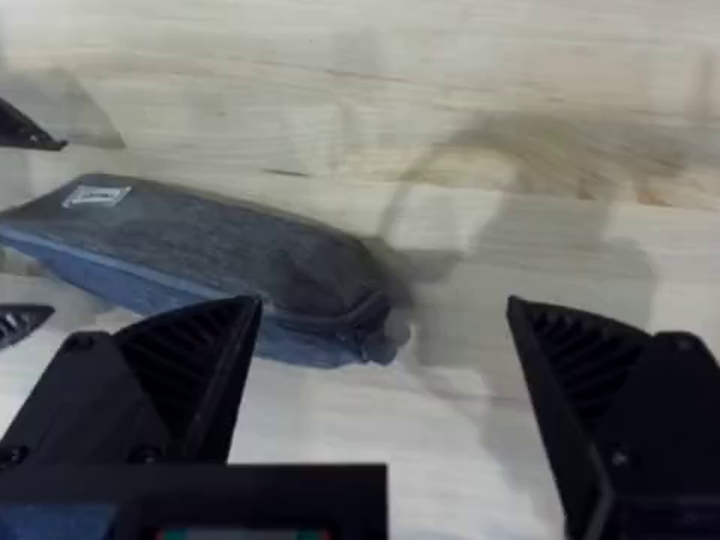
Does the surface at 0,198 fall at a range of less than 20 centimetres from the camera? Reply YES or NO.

NO

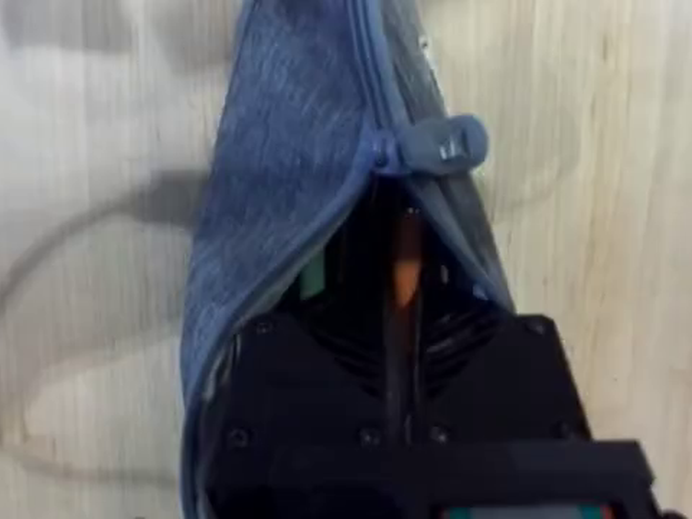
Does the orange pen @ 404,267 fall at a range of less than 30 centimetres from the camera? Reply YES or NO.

YES

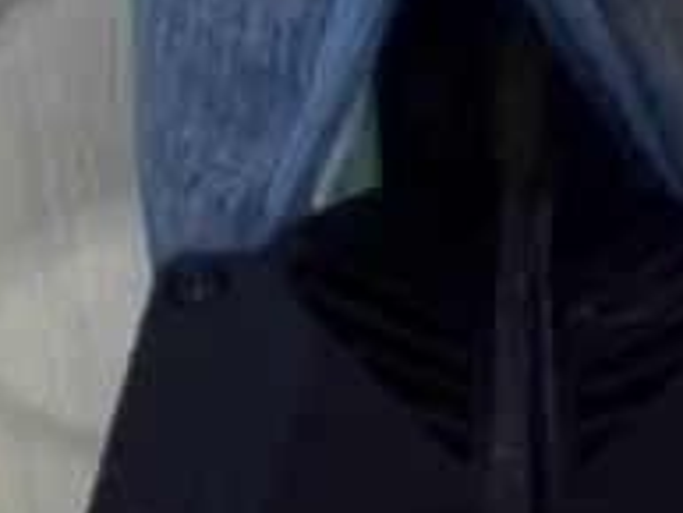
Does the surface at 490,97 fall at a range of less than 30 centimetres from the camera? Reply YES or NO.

YES

